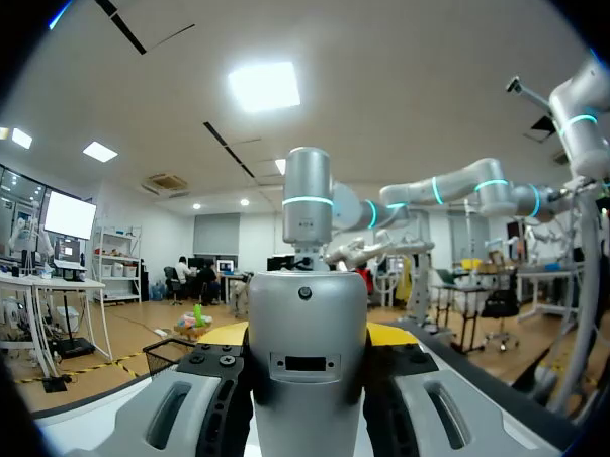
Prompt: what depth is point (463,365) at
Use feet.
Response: It's about 1.0 feet away.

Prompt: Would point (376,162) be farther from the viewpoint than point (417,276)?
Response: yes

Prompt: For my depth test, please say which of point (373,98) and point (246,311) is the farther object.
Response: Point (246,311) is farther.

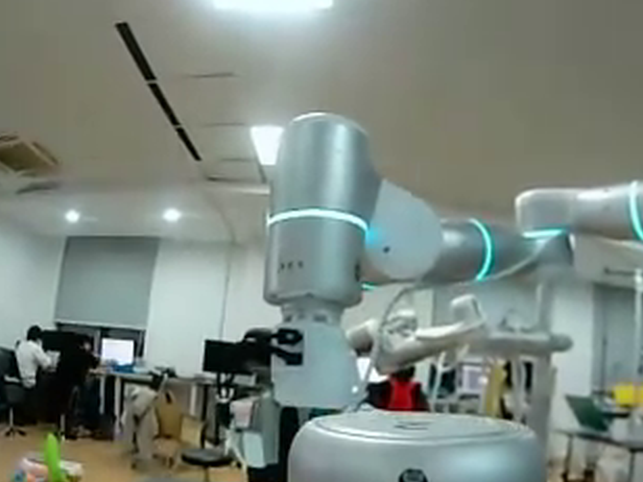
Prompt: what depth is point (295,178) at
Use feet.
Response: It's about 1.4 feet away.

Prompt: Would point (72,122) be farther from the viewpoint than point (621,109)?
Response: yes

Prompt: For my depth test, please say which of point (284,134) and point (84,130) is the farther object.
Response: Point (84,130) is farther.

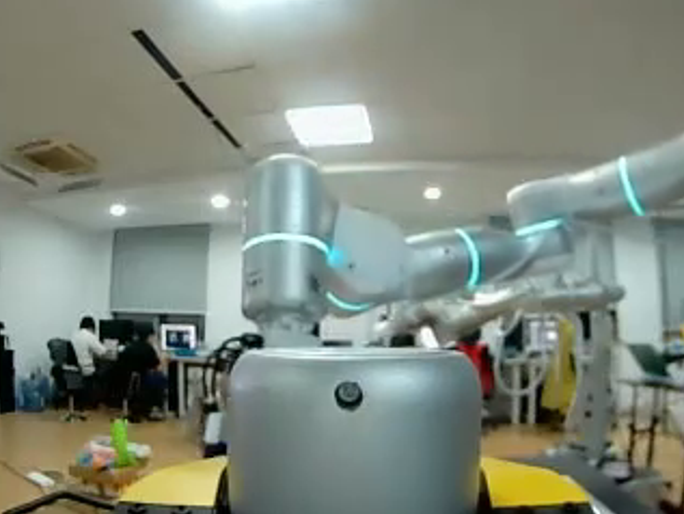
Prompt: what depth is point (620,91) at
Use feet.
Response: It's about 8.8 feet away.

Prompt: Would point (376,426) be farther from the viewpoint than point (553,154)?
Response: no

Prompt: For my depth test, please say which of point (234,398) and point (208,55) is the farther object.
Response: Point (208,55) is farther.

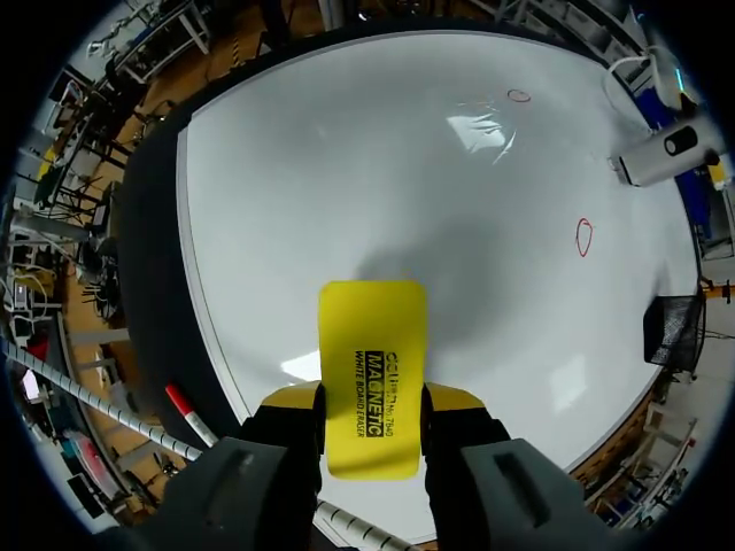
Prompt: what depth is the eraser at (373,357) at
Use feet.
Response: It's about 0.3 feet away.

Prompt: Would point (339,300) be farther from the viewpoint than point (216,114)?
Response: no

